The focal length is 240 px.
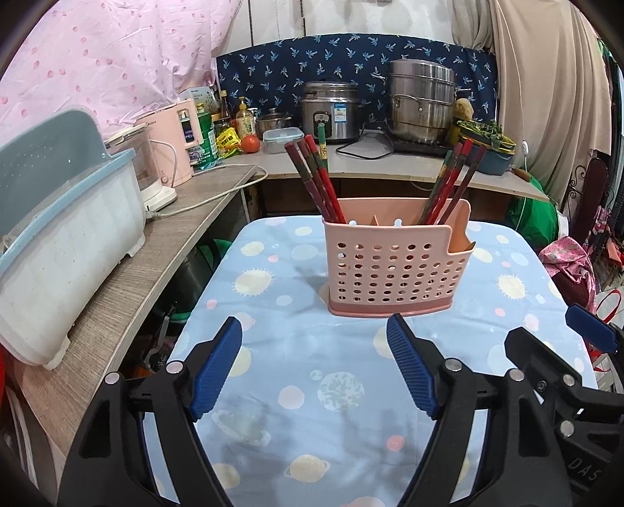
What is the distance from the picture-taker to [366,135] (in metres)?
1.02

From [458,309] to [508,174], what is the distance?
81.6 centimetres

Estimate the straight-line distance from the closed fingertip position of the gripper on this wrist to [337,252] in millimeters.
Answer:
138

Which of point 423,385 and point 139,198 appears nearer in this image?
point 423,385

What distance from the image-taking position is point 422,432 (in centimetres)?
18.4

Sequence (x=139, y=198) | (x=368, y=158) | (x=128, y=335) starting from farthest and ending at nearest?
1. (x=368, y=158)
2. (x=139, y=198)
3. (x=128, y=335)

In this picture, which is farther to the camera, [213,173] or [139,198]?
[213,173]

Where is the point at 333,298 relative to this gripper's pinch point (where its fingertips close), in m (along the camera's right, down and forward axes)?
(0.027, 0.026, 0.184)

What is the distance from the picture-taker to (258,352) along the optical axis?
0.936 feet

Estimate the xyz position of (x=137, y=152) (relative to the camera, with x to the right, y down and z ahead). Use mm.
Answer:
(-454, -260, 459)

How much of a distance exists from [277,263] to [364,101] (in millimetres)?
1017

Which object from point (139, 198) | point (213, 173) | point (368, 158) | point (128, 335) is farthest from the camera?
point (368, 158)

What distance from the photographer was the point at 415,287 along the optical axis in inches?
11.00

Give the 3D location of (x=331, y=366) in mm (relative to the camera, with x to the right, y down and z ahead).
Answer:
(22, 136, 264)

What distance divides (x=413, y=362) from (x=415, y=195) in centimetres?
77.7

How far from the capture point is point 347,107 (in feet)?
2.61

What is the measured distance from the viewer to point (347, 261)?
0.27 m

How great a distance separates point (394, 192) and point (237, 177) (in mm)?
500

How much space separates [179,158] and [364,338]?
26.43 inches

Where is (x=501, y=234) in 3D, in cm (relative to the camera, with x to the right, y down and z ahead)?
(44.5, -4.3, 43.7)

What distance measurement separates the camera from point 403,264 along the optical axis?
0.839ft

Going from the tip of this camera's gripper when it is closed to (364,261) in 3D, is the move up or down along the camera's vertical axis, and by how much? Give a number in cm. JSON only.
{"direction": "up", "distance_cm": 2.5}

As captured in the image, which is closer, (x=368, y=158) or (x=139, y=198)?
(x=139, y=198)

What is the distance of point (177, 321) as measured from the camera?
512mm

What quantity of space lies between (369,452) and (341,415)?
5.5 centimetres

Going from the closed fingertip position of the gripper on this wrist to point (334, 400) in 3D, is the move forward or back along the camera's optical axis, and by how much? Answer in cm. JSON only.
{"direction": "forward", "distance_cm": 10.0}

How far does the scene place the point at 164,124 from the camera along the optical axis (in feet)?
1.65
